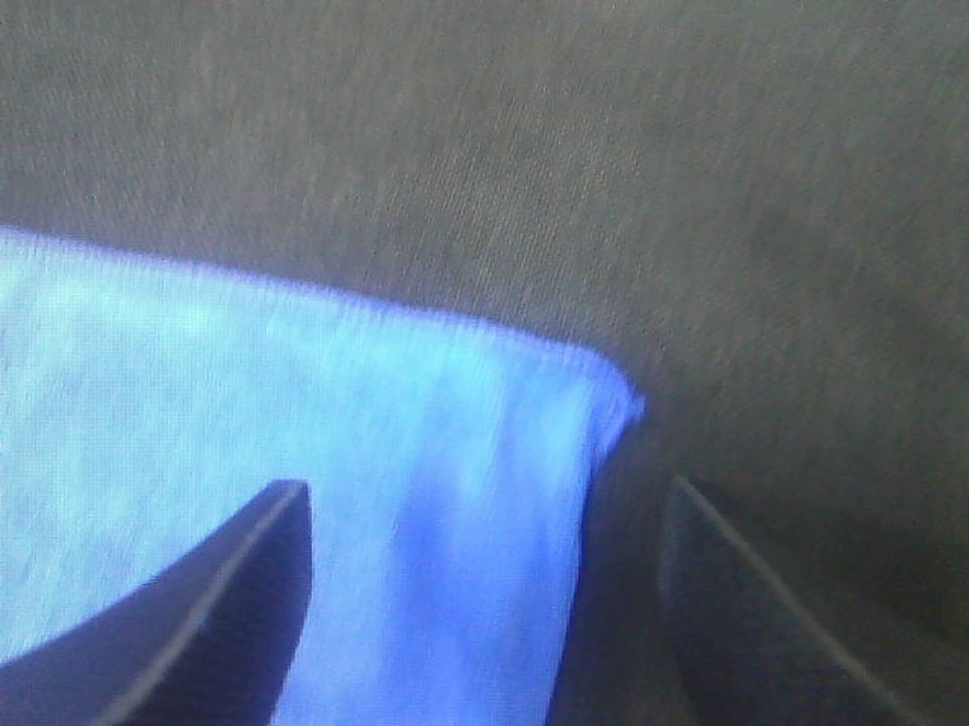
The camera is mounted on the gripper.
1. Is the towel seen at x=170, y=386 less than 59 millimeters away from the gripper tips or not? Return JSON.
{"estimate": false}
